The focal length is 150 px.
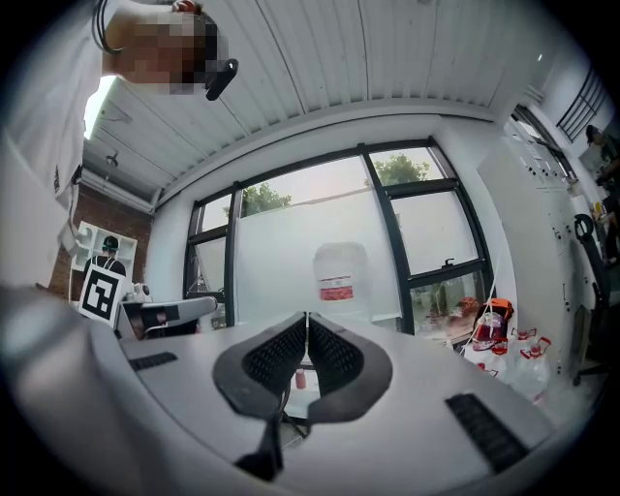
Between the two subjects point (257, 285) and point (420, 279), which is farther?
point (257, 285)

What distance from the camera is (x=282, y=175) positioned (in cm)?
172.4

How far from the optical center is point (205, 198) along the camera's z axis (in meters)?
2.018

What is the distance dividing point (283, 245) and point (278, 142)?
3.793 feet

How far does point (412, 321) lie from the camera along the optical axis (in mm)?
941

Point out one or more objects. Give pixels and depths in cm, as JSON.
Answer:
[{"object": "bottle", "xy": [341, 280], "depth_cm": 61.8}]

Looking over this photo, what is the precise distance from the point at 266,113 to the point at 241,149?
1.636ft

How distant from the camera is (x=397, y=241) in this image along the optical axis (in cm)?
110.7

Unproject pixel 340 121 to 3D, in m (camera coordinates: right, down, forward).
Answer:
(0.306, -1.280, 1.246)

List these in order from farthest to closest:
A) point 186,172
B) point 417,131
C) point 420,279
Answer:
point 186,172 > point 417,131 > point 420,279

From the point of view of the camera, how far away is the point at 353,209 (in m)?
1.360

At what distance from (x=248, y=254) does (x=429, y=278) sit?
69.82 inches

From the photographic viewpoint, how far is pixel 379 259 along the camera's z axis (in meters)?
1.186

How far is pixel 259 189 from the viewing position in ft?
5.834

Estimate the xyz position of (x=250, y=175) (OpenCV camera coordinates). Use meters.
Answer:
(-0.814, -0.917, 1.772)

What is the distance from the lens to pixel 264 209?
5.453 ft

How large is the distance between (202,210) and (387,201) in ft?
8.592
